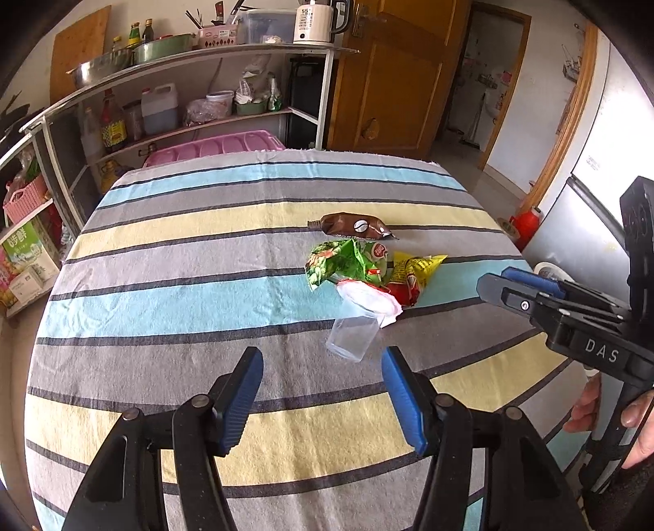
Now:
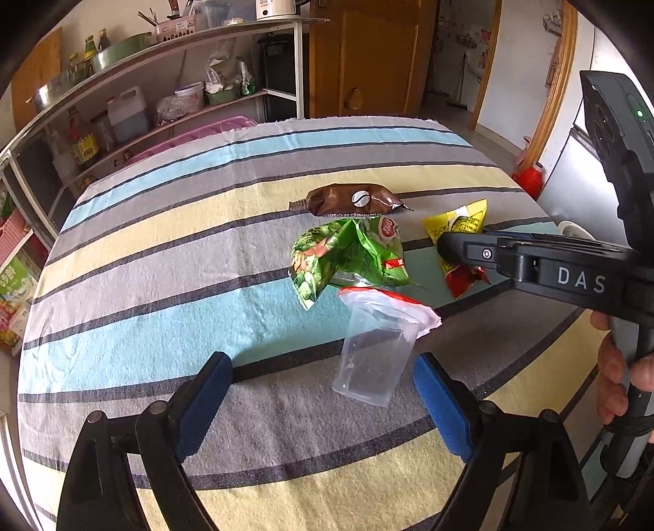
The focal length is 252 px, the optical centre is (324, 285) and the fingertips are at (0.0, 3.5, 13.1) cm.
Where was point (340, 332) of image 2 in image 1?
[333, 314]
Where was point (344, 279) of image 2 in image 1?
[341, 279]
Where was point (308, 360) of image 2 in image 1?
[310, 329]
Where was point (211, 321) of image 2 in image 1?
[243, 295]
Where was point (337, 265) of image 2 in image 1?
[337, 267]
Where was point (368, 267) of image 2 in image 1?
[359, 274]
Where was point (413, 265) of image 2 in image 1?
[392, 278]
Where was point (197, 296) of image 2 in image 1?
[233, 277]
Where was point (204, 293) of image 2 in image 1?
[238, 276]
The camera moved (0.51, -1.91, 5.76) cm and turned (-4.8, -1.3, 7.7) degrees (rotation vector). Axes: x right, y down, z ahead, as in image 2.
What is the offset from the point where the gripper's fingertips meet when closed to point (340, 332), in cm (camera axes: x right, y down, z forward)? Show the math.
Match in image 1: (333, 314)
Lens distortion: small
Corrected for the turn = (333, 314) rotated by (4.8, 1.3, -7.7) degrees = (341, 291)
Parallax in y = 291 − 332 = -41 px
Pixels from centre = 291 − 285 = 6 px
Depth = (focal length × move down − pixels from centre × move ahead) / parallax = (252 × (-1.91) − 6 × 5.76) / (-41) = (-481.32 − 34.56) / (-41) = -515.88 / (-41) = 12.6 cm
Right of the camera = (x − centre x) × depth / focal length = (340 − 324) × 12.6 / 252 = 0.8 cm
Down from the camera = (y − centre y) × depth / focal length = (332 − 285) × 12.6 / 252 = 2.3 cm
From the fingertips = (right, down, depth) − fingertips = (0.8, 2.3, 12.6) − (0.0, 3.5, 13.1) = (0.8, -1.2, -0.5) cm
Between the fingers? maybe
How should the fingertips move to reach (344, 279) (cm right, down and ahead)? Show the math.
Match in image 1: (341, 279)
Lens distortion: small
Corrected for the turn = (341, 279) rotated by (4.8, 1.3, -7.7) degrees = (344, 255)
Parallax in y = 255 − 279 = -24 px
Pixels from centre = 255 − 285 = -30 px
Depth = (focal length × move down − pixels from centre × move ahead) / parallax = (252 × (-1.91) − (-30) × 5.76) / (-24) = (-481.32 − (-172.8)) / (-24) = -308.52 / (-24) = 12.9 cm
Right of the camera = (x − centre x) × depth / focal length = (344 − 324) × 12.9 / 252 = 1.0 cm
Down from the camera = (y − centre y) × depth / focal length = (279 − 285) × 12.9 / 252 = -0.3 cm
From the fingertips = (right, down, depth) − fingertips = (1.0, -0.3, 12.9) − (0.0, 3.5, 13.1) = (1.0, -3.8, -0.2) cm
Between the fingers? no
